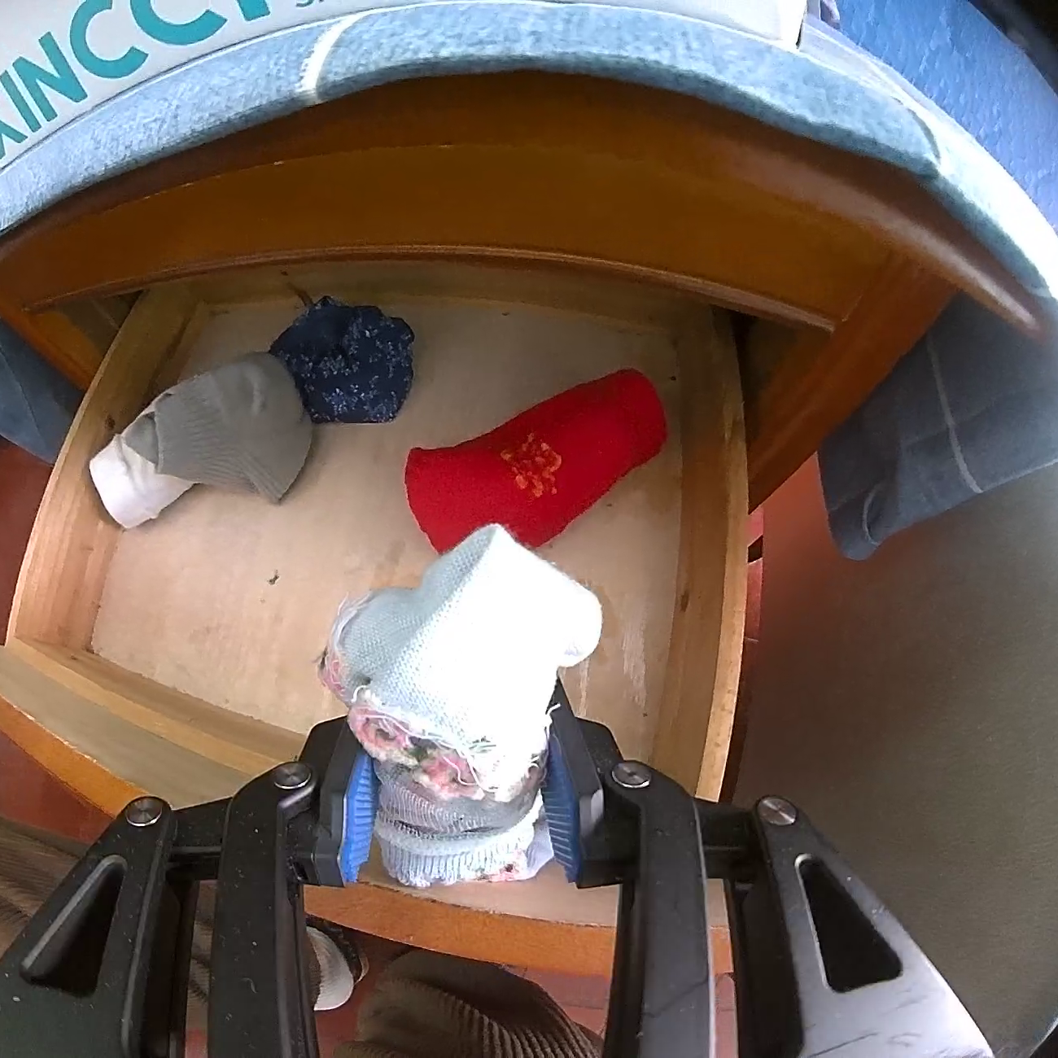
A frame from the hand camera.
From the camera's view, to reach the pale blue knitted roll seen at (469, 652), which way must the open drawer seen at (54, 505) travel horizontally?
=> Right
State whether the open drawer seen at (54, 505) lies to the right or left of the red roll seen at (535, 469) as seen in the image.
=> Left
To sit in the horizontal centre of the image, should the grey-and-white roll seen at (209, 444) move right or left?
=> Right
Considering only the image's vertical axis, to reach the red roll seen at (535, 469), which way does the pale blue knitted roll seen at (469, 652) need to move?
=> Up
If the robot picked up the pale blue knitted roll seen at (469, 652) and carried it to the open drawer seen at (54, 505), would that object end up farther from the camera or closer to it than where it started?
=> Farther
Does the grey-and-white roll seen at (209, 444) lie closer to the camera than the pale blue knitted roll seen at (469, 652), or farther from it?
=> Farther
